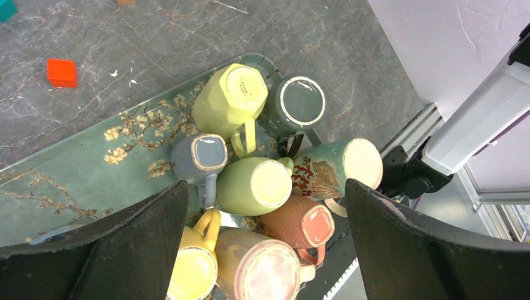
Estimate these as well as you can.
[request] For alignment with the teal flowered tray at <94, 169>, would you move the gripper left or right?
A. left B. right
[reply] A
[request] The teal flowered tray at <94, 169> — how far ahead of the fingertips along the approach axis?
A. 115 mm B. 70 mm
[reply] A
